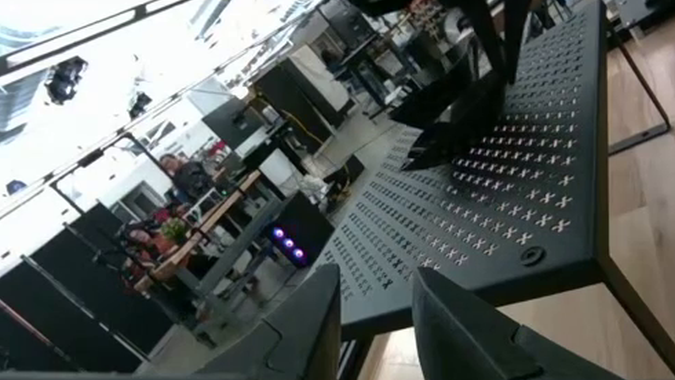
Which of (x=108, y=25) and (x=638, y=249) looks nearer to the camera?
(x=638, y=249)

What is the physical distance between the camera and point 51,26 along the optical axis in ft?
7.831

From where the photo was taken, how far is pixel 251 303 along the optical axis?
3.469 meters

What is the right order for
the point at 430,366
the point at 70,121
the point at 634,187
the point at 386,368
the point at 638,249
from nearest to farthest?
the point at 430,366, the point at 638,249, the point at 634,187, the point at 386,368, the point at 70,121

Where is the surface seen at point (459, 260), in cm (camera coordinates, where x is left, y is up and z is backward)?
(-5.8, -3.4, -21.0)

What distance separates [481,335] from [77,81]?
3.560 m

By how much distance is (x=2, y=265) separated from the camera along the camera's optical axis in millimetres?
3236

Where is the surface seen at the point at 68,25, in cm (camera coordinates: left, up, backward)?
(147.3, 89.8, -248.8)

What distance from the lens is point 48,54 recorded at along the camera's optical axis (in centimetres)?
241.2

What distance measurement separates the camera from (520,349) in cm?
6.5

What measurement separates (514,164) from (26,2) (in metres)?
2.609

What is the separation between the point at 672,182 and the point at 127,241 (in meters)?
3.593

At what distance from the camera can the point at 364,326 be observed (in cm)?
24.0

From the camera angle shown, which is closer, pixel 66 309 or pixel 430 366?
pixel 430 366

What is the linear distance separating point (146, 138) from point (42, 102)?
2.291ft

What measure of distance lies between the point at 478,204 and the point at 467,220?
13 millimetres

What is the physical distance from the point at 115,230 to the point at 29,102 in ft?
3.460

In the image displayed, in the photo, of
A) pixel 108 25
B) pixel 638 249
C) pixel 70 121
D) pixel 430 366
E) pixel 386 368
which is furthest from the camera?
pixel 70 121

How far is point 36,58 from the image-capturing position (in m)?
2.374

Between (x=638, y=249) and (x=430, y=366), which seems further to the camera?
(x=638, y=249)

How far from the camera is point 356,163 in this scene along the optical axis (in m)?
3.600

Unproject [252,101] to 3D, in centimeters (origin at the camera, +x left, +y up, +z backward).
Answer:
(66.0, 69.0, -353.5)

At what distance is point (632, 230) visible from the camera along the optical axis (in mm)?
333
